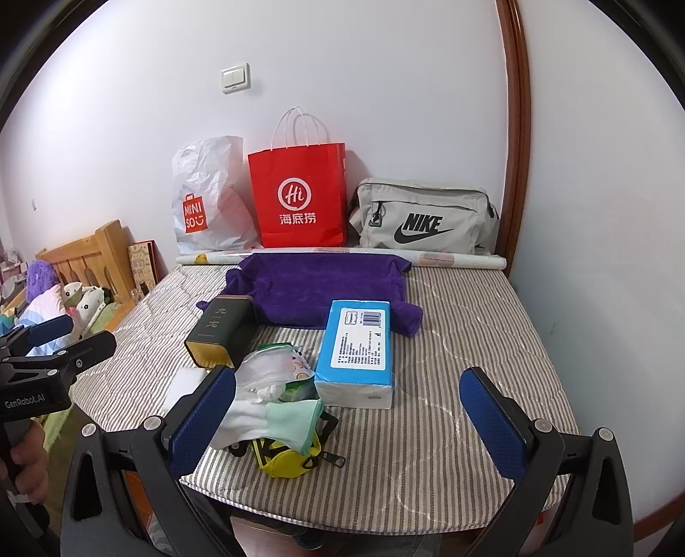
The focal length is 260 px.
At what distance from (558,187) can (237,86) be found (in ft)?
2.923

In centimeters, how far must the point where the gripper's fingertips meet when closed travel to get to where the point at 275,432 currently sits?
18.5

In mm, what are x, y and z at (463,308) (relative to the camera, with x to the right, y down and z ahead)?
(224, 33, 479)

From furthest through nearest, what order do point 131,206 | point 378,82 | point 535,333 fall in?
point 131,206 → point 378,82 → point 535,333

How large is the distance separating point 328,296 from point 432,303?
20.3cm

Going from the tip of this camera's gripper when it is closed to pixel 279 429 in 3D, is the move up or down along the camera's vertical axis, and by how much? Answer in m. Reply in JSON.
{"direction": "down", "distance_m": 0.113}

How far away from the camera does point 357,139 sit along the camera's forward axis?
24.98 inches

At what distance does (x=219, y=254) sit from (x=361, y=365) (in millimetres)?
529

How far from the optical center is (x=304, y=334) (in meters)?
0.436

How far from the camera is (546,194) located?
49.7 centimetres

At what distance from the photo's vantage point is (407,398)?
322 mm

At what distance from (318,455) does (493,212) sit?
751mm

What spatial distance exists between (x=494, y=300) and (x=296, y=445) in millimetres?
466

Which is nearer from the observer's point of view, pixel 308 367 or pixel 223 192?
pixel 308 367

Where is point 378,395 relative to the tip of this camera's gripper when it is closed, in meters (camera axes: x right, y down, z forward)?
(0.035, 0.084, 0.160)

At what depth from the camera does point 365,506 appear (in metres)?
0.208

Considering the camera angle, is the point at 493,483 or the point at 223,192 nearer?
the point at 493,483

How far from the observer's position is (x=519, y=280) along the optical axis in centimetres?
67.6

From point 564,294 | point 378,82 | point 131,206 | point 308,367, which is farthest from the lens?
point 131,206

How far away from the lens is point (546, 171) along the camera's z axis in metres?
0.475

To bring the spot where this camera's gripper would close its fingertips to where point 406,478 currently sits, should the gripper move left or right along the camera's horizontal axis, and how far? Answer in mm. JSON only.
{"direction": "right", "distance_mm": 63}

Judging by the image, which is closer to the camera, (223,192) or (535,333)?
(535,333)

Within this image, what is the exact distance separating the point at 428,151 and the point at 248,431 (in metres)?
0.744

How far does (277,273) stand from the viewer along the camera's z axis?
589 mm

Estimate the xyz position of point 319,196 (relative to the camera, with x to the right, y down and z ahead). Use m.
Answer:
(-0.069, -0.232, 0.611)

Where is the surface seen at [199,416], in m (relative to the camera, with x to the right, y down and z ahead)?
(-0.051, 0.043, 0.073)

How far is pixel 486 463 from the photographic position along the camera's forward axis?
231 millimetres
